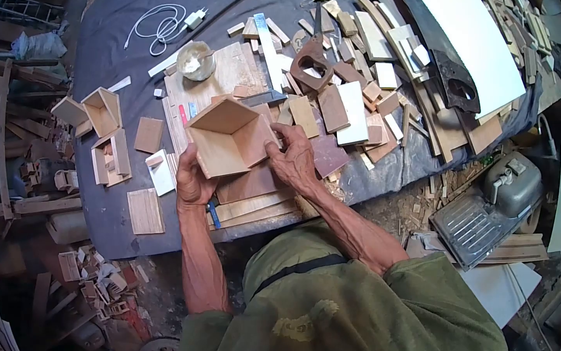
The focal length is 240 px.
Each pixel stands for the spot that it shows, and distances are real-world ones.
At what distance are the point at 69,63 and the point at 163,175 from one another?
286.0 centimetres

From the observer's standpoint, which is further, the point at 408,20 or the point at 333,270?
the point at 408,20

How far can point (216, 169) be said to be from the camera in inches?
14.26

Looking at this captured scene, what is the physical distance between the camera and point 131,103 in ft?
1.961

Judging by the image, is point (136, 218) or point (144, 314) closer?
point (136, 218)

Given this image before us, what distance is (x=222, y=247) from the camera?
1.385 m

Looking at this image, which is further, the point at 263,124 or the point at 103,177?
the point at 103,177

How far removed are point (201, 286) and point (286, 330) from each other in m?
0.183

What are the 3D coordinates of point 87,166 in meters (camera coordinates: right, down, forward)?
(-0.651, -0.014, 0.615)

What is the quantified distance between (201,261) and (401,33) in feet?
2.091

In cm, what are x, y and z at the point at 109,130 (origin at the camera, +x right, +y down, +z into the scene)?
(-53.1, -12.8, 59.3)

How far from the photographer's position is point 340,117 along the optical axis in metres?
0.469

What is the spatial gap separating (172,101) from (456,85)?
71.0 centimetres

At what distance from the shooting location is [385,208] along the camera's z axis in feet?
4.111

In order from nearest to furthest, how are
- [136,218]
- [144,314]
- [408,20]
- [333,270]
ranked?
[333,270], [408,20], [136,218], [144,314]

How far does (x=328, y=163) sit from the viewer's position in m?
0.498

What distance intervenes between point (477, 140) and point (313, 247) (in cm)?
49.2

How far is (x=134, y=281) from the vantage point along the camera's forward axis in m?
1.527

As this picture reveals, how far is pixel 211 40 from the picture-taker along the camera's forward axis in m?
0.562

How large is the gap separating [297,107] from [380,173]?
24.4cm

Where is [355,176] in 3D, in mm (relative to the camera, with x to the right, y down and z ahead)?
(170, 4, 527)

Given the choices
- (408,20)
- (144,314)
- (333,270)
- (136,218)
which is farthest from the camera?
(144,314)

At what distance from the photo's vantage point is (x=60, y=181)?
139.7 centimetres
